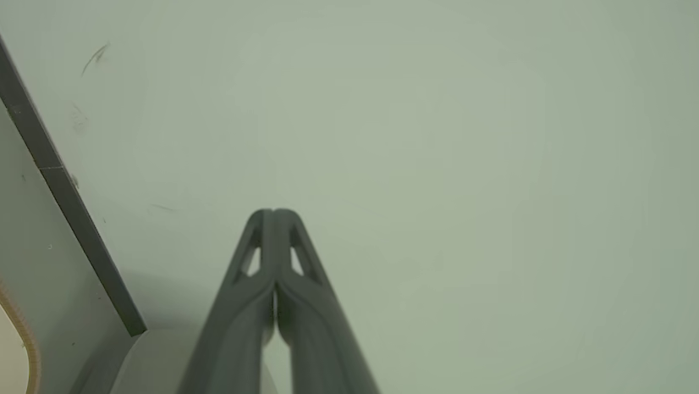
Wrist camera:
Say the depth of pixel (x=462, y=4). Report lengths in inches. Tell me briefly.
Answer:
18 inches from the camera.
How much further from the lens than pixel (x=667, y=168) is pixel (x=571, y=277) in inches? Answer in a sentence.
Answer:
Pixel (x=571, y=277) is 4 inches farther back.
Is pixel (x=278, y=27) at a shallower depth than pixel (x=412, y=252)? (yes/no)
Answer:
yes
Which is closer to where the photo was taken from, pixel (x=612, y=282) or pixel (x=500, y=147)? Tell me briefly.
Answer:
Looks like pixel (x=500, y=147).
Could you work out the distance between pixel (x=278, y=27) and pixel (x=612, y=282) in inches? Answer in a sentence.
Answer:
They're about 25 inches apart.
